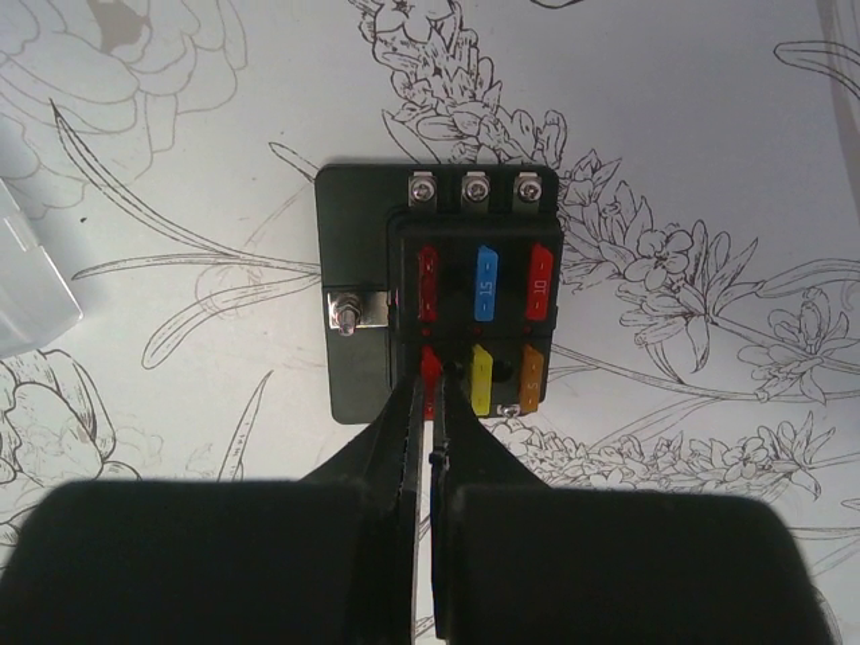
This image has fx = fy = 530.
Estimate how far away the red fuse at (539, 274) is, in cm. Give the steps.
Real size ~ 2.1 cm
Opposite edges: (535, 320), (543, 246)
Size in pixels = sqrt((543 - 535)**2 + (320 - 246)**2) = 74 px
Depth = focal length * real size / size in pixels = 530 * 2.1 / 74 = 15.0 cm
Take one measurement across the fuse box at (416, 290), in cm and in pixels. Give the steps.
Real size ~ 6.9 cm
Opposite edges: (322, 295), (558, 283)
Size in pixels = sqrt((558 - 322)**2 + (295 - 283)**2) = 236 px
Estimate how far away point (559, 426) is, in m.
0.197
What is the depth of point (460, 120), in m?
0.149
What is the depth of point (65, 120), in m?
0.139
